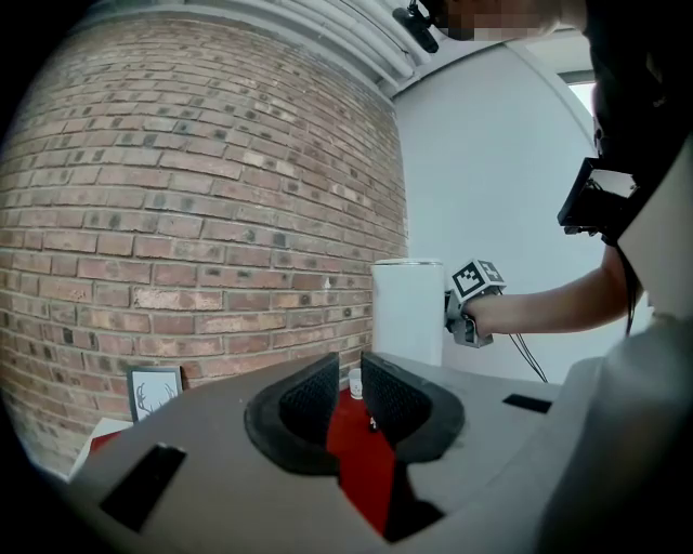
1. What depth does the camera see point (206, 267) at, in inches? Digits only.
12.8
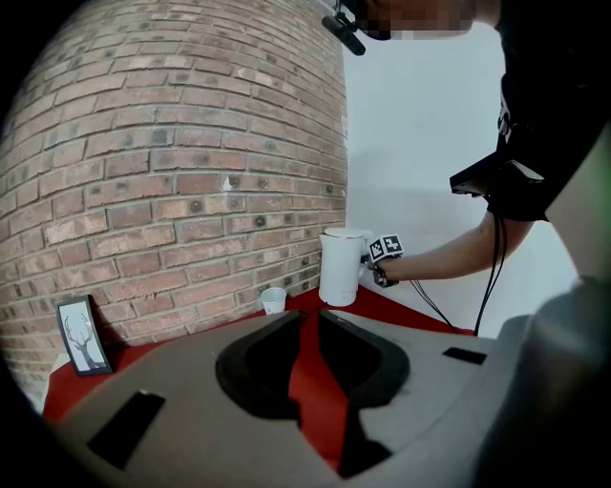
2. What depth does the camera see point (359, 312) at, in inches? Digits only.
18.0
